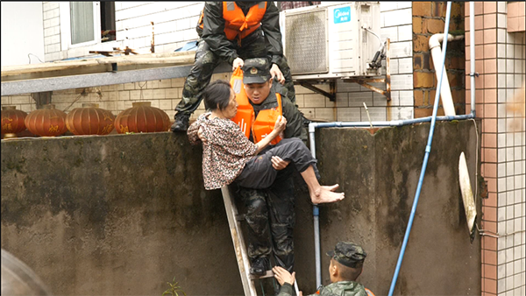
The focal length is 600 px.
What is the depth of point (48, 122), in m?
5.414
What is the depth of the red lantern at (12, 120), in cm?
567.6
